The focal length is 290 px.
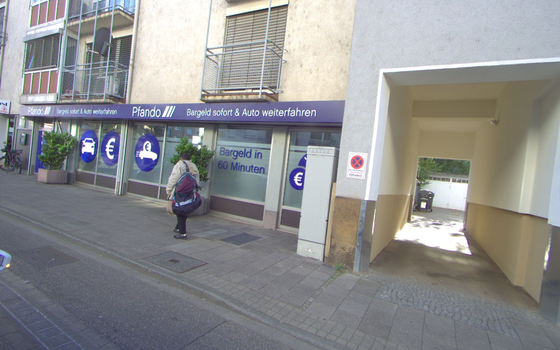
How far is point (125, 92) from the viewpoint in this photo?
9.78 metres

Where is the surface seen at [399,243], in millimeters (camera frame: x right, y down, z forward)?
(3076, 1517, 7472)

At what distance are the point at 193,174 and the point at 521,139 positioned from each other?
6.18m

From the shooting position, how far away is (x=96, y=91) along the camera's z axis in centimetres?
969

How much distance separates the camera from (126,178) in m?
9.70

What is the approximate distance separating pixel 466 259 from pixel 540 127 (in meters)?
3.08

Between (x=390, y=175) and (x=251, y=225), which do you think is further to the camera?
(x=251, y=225)

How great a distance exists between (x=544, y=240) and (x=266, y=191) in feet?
16.9

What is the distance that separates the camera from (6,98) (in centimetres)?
1422

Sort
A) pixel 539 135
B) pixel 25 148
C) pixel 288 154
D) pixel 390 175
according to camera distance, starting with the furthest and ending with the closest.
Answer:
pixel 25 148 > pixel 288 154 > pixel 390 175 > pixel 539 135

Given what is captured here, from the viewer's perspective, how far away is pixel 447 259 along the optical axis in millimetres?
6319

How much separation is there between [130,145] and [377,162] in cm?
839

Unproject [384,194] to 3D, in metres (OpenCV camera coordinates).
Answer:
(2.10, 0.23, 5.84)

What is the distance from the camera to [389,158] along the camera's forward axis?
591cm

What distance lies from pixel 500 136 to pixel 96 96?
1221cm

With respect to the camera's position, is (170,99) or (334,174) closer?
(334,174)

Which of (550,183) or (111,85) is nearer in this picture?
(550,183)

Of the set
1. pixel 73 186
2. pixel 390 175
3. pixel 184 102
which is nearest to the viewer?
pixel 390 175

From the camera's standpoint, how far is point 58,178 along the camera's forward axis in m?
10.7

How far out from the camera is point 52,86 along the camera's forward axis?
11.0 metres

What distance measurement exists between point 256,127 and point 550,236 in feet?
21.0

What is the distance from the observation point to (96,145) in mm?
10634

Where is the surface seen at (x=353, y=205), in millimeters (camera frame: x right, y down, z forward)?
(1158, 352, 4579)
